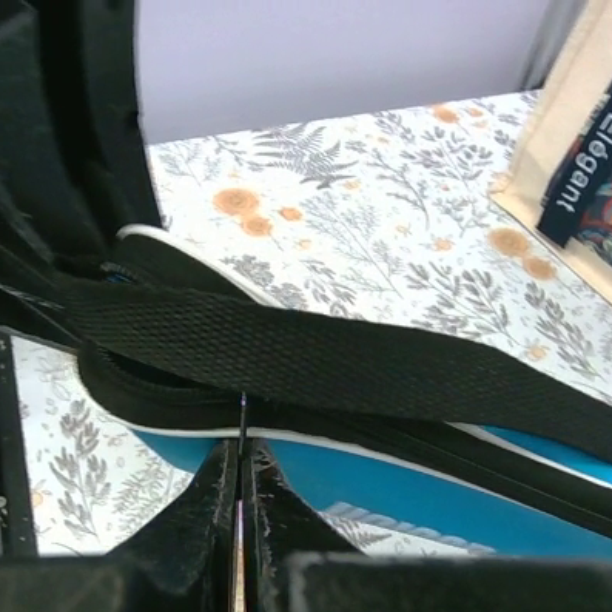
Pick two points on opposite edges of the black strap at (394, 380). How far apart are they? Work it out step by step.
Real size ≈ 1.9 cm
Edges: (387, 417), (405, 328)
Size in the image = √((405 - 387)² + (417 - 328)²) = 91 px
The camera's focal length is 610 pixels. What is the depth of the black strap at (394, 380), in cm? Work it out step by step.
Distance from the camera = focal length · real size / size in the image = 610 · 1.9 / 91 = 12.7 cm
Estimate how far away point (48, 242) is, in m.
0.140
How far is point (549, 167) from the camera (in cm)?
54.5
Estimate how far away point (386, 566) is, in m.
0.034
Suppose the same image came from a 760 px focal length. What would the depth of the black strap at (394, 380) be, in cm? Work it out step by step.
Distance from the camera = focal length · real size / size in the image = 760 · 1.9 / 91 = 15.9 cm
